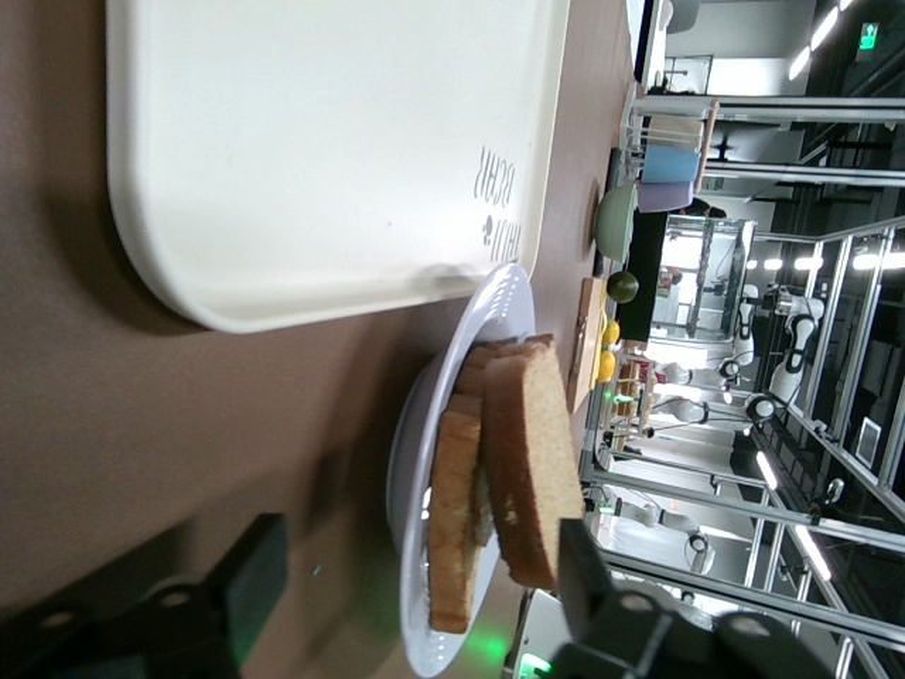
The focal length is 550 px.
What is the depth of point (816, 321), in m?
2.256
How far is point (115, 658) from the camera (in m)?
0.102
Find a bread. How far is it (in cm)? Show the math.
Pixel: (526, 437)
Edge pixels: (512, 355), (551, 587)
Span in pixels = √((551 − 512)² + (587 − 355)²) = 235 px
Real span ≈ 9.9 cm
Distance from the camera = focal length × real span ÷ span in pixels = 550 × 9.9 ÷ 235 = 23.2 cm
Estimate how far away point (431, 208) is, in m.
0.256
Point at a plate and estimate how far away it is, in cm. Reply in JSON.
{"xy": [501, 321], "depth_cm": 30.9}
